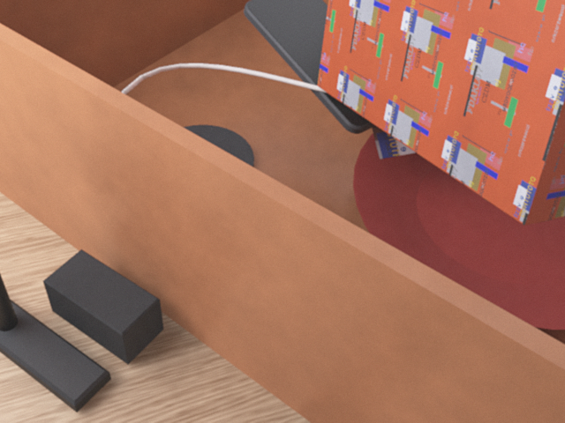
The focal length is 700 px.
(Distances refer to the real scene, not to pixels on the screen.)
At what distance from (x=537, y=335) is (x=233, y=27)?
0.544 m

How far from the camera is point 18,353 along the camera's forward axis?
44.5 centimetres

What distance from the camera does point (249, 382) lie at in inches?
17.84

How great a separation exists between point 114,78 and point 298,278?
0.382 m

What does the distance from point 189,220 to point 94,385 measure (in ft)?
0.424

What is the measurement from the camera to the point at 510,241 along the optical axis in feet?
1.774

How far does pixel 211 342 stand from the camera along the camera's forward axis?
18.24 inches

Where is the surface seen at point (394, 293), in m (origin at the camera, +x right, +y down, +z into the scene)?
(0.049, 0.036, 0.312)

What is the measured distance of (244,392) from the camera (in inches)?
17.63

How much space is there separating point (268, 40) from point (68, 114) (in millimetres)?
189

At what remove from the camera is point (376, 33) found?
0.442m

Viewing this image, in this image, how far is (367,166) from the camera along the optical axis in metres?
0.567

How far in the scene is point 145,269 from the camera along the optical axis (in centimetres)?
46.5

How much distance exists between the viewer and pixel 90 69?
0.627m

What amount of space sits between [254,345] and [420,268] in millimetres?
154

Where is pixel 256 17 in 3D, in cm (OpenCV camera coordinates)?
(-2.0, -15.0, 54.5)

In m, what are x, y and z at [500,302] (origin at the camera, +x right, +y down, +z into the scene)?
(0.148, 0.062, 0.485)
